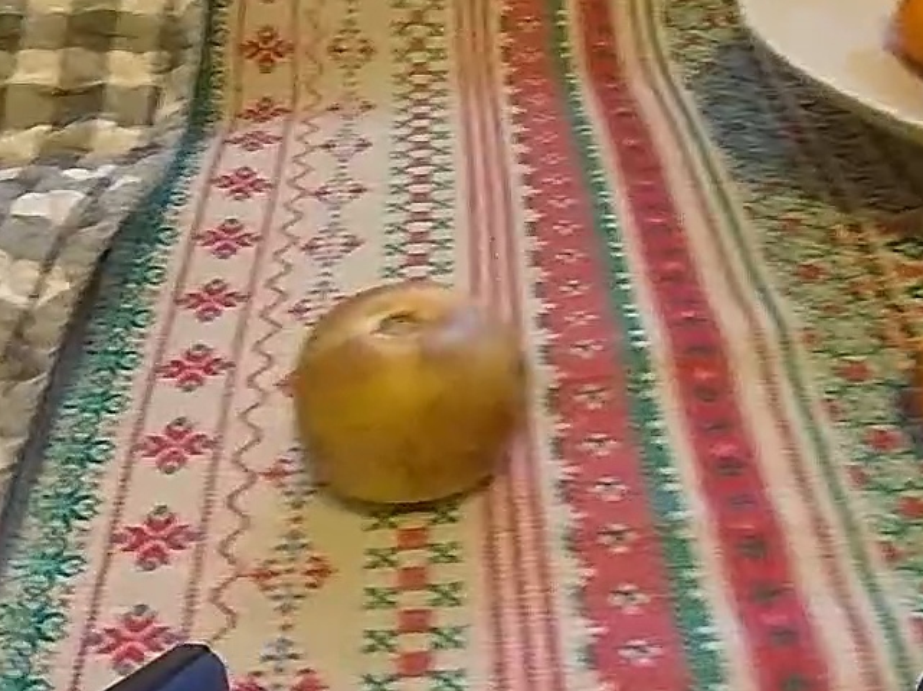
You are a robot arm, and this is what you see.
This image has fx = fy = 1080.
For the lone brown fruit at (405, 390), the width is 0.047 m.
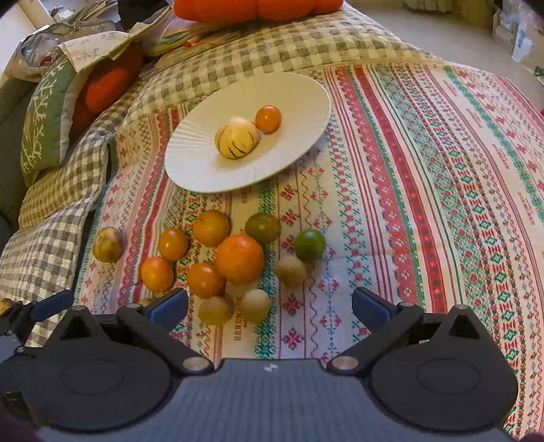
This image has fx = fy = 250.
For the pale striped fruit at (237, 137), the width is 0.053 m.
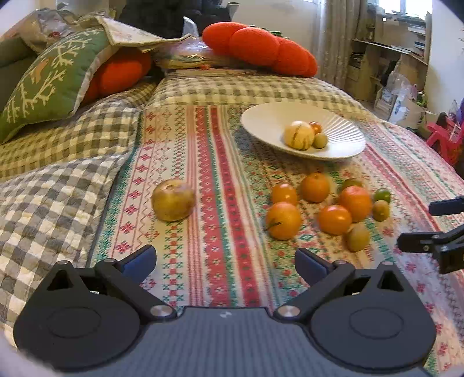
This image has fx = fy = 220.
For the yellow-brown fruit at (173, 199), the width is 0.048 m.
